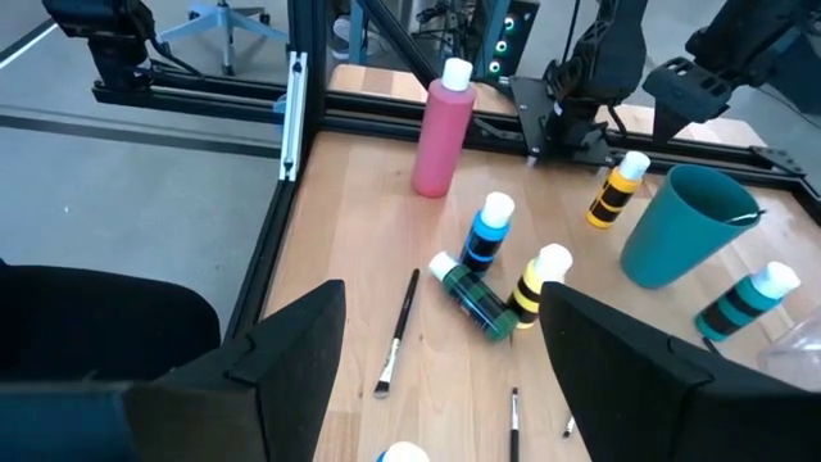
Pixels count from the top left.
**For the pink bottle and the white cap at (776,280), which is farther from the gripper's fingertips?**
The white cap

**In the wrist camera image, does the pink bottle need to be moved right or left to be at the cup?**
Right

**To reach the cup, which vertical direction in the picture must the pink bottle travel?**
Down

